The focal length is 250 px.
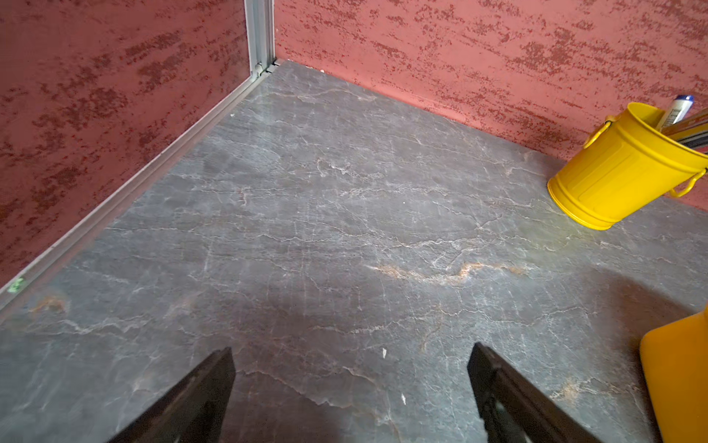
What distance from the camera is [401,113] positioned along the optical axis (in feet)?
1.29

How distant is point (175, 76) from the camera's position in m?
0.30

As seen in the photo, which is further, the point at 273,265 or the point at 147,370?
the point at 273,265

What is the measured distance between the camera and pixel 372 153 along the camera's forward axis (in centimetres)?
32.4

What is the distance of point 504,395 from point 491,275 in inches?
7.82

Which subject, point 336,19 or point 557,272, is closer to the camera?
point 557,272

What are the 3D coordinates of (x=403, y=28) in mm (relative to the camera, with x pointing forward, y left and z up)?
(381, -81, 275)

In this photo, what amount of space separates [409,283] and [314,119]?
9.34 inches

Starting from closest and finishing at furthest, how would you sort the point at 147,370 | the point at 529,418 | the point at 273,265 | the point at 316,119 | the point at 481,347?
the point at 529,418 < the point at 481,347 < the point at 147,370 < the point at 273,265 < the point at 316,119

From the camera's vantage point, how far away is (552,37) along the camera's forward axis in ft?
1.14

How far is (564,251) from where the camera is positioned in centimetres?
29.3

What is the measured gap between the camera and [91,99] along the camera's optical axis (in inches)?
8.67

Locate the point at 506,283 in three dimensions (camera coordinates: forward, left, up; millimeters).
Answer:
(248, -154, -60)

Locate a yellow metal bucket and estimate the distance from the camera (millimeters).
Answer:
(620, 172), 281 millimeters

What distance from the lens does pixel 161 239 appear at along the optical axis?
0.657ft

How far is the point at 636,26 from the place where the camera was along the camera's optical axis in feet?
1.05

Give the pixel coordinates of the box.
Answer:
(677,384)

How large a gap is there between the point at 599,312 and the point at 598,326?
0.02 meters

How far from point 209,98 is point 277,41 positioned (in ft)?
0.54
